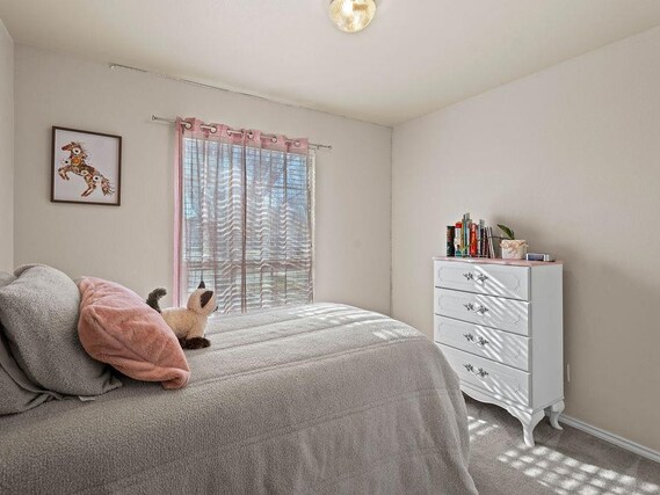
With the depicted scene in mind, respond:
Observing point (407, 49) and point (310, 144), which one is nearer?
point (407, 49)

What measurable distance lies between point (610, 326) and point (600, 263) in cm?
42

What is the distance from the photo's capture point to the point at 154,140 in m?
2.63

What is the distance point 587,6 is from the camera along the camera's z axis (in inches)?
76.4

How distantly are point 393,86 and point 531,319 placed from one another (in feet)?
6.70

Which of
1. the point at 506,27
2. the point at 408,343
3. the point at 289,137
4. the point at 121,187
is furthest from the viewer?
the point at 289,137

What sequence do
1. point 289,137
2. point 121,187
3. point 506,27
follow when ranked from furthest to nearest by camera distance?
1. point 289,137
2. point 121,187
3. point 506,27

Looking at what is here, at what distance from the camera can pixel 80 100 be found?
236cm

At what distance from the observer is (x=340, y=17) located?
182 cm

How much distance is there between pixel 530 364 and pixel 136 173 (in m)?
3.06

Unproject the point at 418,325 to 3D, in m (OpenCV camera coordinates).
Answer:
(0.91, 0.81, 3.67)

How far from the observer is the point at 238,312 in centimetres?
291

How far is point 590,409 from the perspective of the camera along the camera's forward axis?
8.03 ft

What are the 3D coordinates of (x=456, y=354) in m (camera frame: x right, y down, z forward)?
(0.97, 0.82, 2.71)

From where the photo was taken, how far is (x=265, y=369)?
1349mm

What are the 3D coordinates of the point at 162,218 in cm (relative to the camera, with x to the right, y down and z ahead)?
(-132, -23, 267)

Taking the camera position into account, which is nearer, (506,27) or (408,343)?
(408,343)

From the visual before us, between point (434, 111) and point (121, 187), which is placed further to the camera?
point (434, 111)

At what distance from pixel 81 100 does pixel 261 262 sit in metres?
1.77

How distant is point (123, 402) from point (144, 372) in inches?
4.3

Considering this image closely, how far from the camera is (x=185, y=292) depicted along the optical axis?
268 cm

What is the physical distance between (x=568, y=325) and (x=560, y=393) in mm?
478

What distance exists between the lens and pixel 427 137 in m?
3.57
